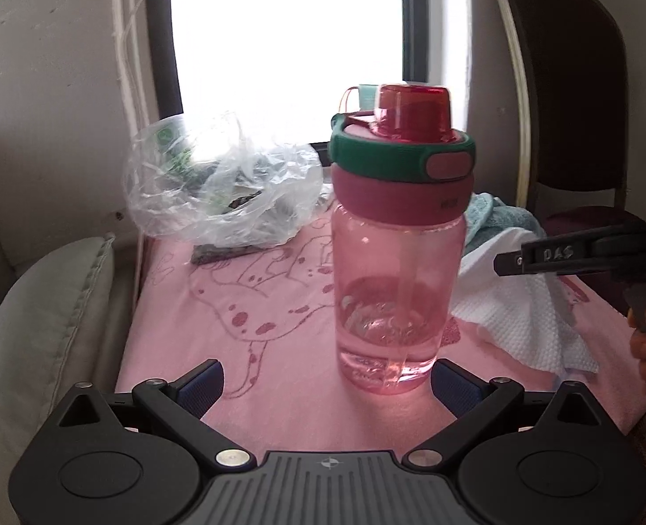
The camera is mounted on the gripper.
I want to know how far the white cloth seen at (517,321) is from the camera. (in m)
That's 0.215 metres.
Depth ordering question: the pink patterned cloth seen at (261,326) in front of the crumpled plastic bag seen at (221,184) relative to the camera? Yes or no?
Yes
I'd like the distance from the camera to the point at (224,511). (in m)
Estimated at 0.041 metres.
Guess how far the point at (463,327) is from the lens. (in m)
That's 0.243 metres.
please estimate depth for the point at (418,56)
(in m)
0.496 metres or so.
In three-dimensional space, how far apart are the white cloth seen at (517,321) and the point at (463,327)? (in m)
Straight line: 0.045 metres.
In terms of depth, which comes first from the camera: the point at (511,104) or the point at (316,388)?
That would be the point at (316,388).
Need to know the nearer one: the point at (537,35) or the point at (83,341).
Should be the point at (83,341).
